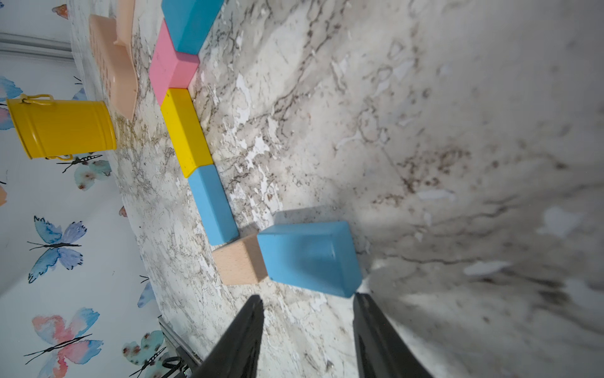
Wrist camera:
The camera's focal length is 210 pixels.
In the real scene, the surface at (319, 237) and the surface at (402, 343) are separated by 0.04 meters, point to point.
In camera coordinates, the surface at (331, 48) has a depth of 0.08 meters.
The depth of the surface at (64, 88) is 0.57 meters.
